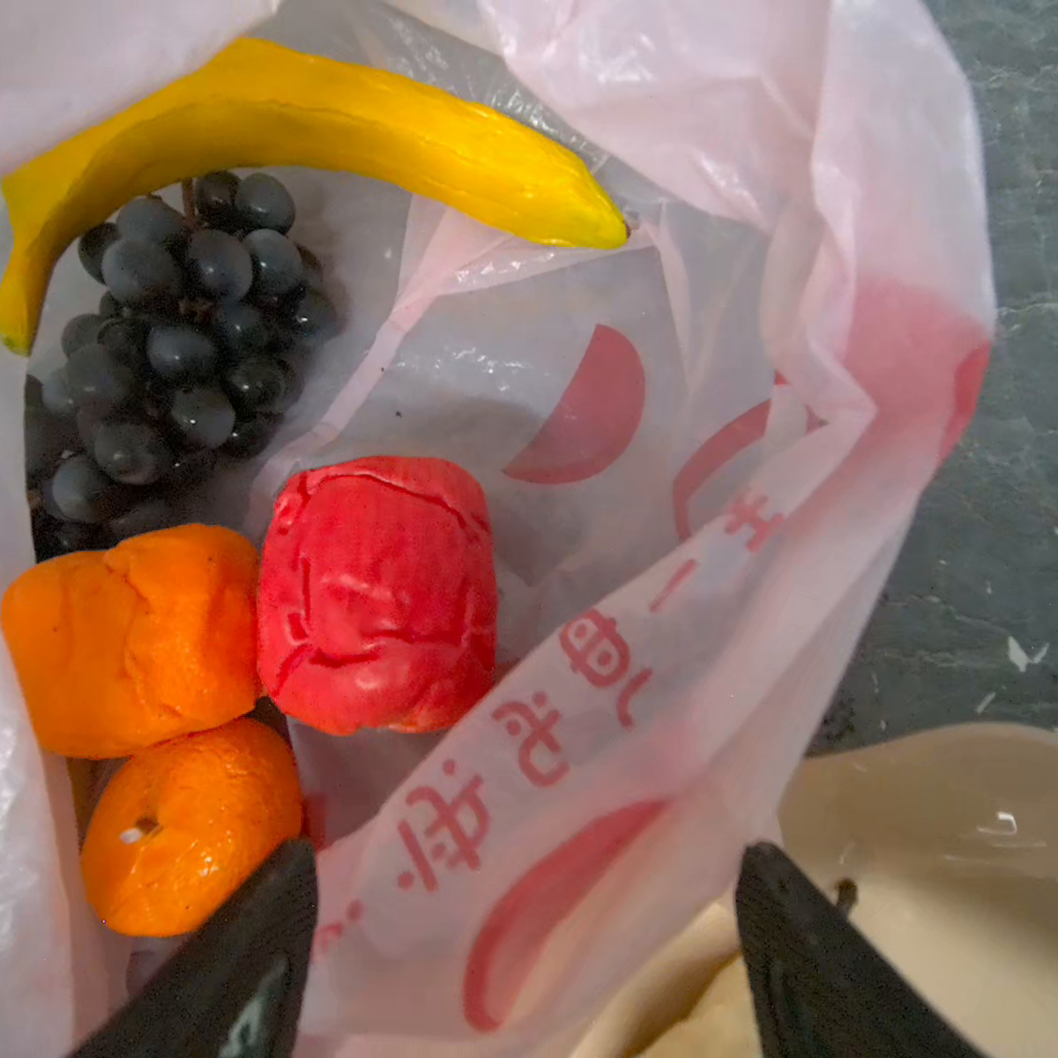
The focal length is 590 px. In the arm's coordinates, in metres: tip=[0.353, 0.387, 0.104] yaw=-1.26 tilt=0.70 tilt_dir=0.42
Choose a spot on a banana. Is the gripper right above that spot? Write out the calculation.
Banana: at (275, 104)
Going straight down, the gripper lands at: (549, 775)
Offset right in the picture ≈ -0.067 m
Offset up in the picture ≈ 0.168 m
Picture right, in the arm's axes = (cos(yaw), sin(yaw)) = (cos(-1.26), sin(-1.26)) = (0.306, -0.952)
Picture up, in the arm's axes = (-sin(yaw), cos(yaw)) = (0.952, 0.306)
Move = offset right × picture right + offset up × picture up = -0.067 × (0.306, -0.952) + 0.168 × (0.952, 0.306) = (0.139, 0.115) m
New position = tip + move = (0.353, 0.387) + (0.139, 0.115) = (0.492, 0.502) m
Length of the move = √(0.139² + 0.115²) = 0.180 m
Lined up (within 0.02 m)? 0.180 ≥ 0.02, so no
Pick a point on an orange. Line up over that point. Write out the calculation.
Orange: at (198, 806)
Going straight down, the gripper lands at: (549, 775)
Offset right in the picture ≈ -0.077 m
Offset up in the picture ≈ 0.002 m
Picture right, in the arm's axes = (cos(yaw), sin(yaw)) = (cos(-1.26), sin(-1.26)) = (0.306, -0.952)
Picture up, in the arm's axes = (-sin(yaw), cos(yaw)) = (0.952, 0.306)
Move = offset right × picture right + offset up × picture up = -0.077 × (0.306, -0.952) + 0.002 × (0.952, 0.306) = (-0.022, 0.074) m
New position = tip + move = (0.353, 0.387) + (-0.022, 0.074) = (0.331, 0.461) m
Length of the move = √((-0.022)² + 0.074²) = 0.077 m
Lined up before the move (within 0.02 m)? 0.077 ≥ 0.02, so no
